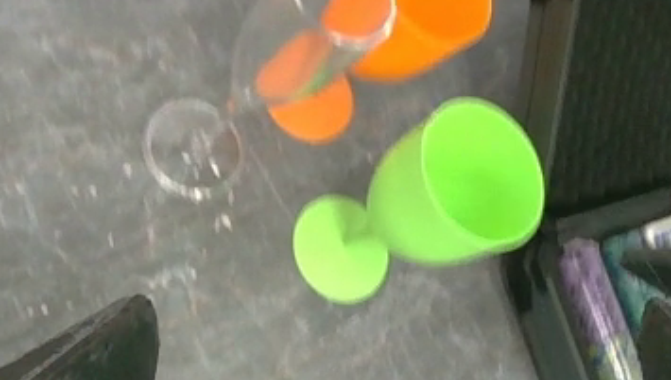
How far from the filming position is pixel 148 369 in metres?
0.149

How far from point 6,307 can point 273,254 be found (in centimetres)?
16.5

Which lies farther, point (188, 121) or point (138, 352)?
point (188, 121)

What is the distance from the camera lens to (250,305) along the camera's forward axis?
1.741ft

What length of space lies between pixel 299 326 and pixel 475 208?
0.478ft

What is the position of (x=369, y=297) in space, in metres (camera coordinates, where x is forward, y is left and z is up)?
(0.572, -0.025, -0.076)

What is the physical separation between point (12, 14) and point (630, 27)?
42.2 cm

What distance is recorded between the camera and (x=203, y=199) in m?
0.540

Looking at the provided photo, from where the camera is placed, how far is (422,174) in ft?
1.371

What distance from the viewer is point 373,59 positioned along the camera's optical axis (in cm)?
48.8

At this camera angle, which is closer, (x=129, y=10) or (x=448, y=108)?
(x=448, y=108)

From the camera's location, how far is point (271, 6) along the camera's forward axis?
38.5 cm

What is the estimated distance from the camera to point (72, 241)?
493mm

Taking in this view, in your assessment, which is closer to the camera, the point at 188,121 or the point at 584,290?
the point at 188,121

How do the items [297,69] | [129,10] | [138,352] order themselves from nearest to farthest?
[138,352] → [297,69] → [129,10]

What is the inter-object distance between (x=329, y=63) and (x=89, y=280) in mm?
205

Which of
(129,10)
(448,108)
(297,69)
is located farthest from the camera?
(129,10)

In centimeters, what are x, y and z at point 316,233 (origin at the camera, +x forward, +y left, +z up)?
(56.7, 1.2, -3.0)

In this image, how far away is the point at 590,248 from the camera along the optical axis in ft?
1.965

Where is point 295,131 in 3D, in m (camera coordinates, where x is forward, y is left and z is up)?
(0.586, 0.027, 0.041)

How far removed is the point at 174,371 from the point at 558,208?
308 millimetres

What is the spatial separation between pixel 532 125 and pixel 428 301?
14.8 cm

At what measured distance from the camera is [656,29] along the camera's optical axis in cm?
61.2
